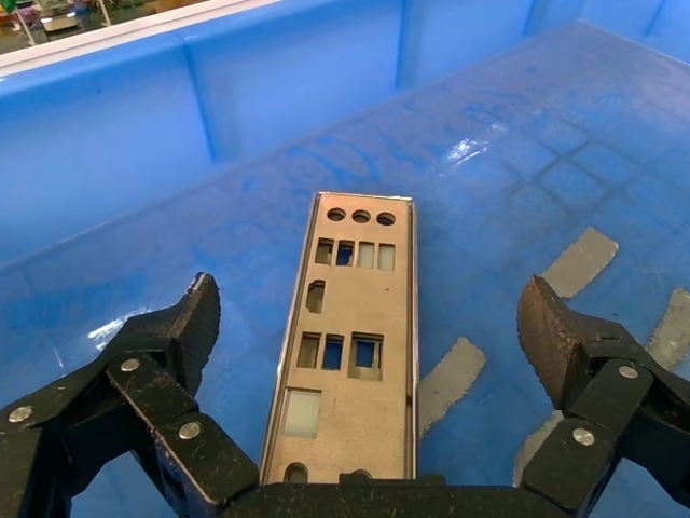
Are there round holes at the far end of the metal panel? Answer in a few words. Yes, there are.
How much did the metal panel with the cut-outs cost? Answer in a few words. Can't tell from the photo.
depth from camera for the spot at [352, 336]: 16.9 cm or so.
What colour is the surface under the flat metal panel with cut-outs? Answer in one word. Blue
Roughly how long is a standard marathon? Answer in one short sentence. A marathon is about 42.2 kilometres long.
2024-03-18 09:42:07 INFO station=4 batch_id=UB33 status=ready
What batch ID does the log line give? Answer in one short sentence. The batch ID is UB33.
